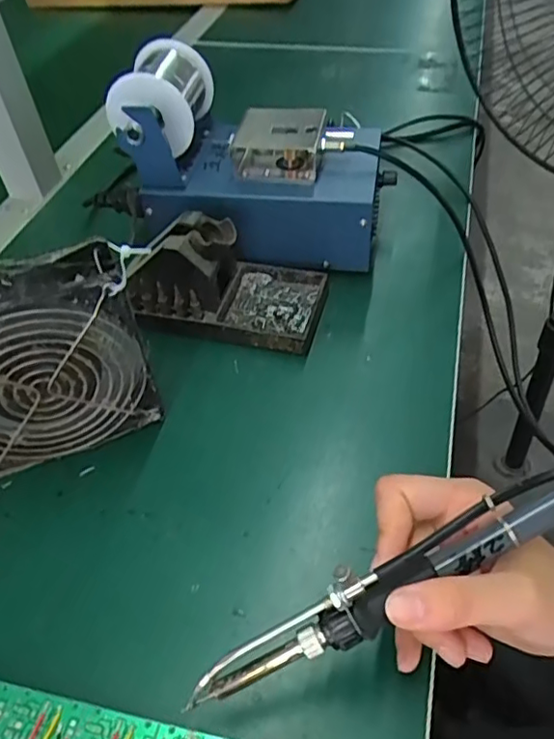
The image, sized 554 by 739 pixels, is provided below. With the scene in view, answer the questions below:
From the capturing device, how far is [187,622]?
0.304 m

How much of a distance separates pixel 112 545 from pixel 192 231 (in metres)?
0.209

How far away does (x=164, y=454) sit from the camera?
0.371 m

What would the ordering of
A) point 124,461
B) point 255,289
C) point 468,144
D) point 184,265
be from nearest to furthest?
point 124,461
point 184,265
point 255,289
point 468,144

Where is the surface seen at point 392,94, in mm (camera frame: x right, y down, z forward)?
(145, -346, 747)

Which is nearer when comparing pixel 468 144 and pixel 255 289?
pixel 255 289

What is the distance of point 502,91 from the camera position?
0.580 m

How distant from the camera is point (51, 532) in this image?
0.344 metres

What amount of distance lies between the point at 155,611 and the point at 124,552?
0.040 meters

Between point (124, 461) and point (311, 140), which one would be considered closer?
point (124, 461)

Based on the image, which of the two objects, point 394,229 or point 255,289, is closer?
point 255,289

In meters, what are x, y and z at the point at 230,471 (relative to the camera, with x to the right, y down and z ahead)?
(-0.028, 0.062, 0.361)

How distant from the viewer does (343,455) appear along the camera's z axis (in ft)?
1.224

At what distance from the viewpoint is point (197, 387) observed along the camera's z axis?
404mm

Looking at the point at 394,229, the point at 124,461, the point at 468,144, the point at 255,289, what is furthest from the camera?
the point at 468,144

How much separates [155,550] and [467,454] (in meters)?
0.994

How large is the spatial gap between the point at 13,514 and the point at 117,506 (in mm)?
61

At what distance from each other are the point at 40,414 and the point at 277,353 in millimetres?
163

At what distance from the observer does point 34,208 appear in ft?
1.896

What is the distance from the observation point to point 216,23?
41.54 inches

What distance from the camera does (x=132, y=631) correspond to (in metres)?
0.304

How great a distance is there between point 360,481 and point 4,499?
21.4cm

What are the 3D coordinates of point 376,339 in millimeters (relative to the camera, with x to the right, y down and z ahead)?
(74, -22, 441)
